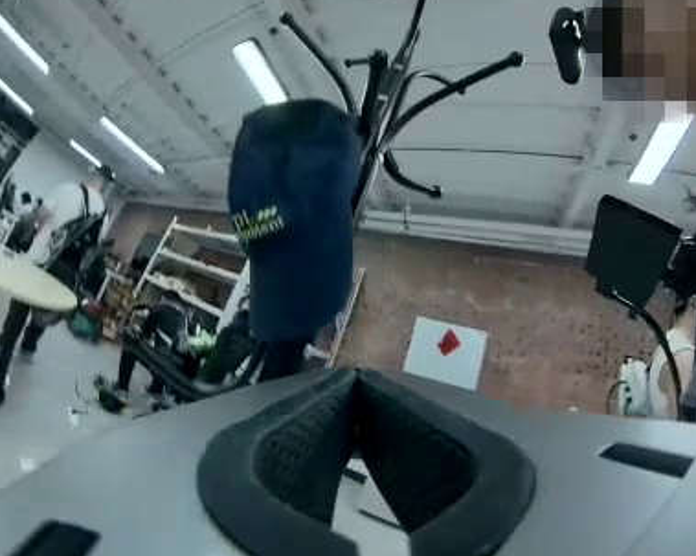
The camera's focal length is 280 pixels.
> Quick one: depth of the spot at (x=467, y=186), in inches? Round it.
96in
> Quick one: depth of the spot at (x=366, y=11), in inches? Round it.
47in
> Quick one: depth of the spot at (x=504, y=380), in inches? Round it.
86in
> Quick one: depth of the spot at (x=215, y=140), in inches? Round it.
113in
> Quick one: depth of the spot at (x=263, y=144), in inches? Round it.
9in
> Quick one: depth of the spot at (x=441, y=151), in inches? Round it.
84in
